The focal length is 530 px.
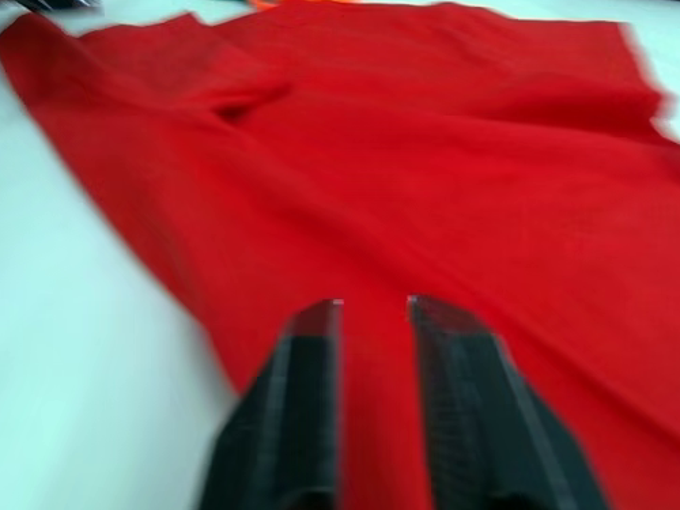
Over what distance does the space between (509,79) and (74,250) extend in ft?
0.769

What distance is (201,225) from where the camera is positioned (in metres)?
0.199

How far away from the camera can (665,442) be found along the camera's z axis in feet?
0.447

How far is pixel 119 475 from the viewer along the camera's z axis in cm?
13.2

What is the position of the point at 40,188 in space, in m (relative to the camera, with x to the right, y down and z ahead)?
(-0.128, -0.028, 0.226)

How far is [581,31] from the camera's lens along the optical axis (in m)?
0.356

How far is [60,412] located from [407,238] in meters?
0.124

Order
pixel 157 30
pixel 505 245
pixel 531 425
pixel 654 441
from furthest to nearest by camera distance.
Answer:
pixel 157 30
pixel 505 245
pixel 654 441
pixel 531 425

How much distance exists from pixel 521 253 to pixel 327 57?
0.191 m

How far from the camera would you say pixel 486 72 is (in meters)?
0.309

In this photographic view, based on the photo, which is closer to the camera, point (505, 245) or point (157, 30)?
point (505, 245)

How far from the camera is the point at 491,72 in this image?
12.16 inches

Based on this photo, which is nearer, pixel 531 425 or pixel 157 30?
pixel 531 425

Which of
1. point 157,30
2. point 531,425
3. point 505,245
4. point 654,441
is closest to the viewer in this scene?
point 531,425

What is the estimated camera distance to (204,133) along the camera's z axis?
0.249 metres

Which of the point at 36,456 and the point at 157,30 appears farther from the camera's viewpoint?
the point at 157,30

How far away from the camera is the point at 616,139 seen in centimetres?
24.9

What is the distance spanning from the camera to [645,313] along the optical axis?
0.170 meters

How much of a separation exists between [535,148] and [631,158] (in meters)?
0.043

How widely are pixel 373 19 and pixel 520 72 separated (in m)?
0.124

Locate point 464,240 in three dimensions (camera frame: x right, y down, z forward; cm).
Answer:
(4.6, -0.5, 19.8)

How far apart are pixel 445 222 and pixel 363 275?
4.7 cm

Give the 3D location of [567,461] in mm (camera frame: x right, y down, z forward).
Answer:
(26, 24, 61)
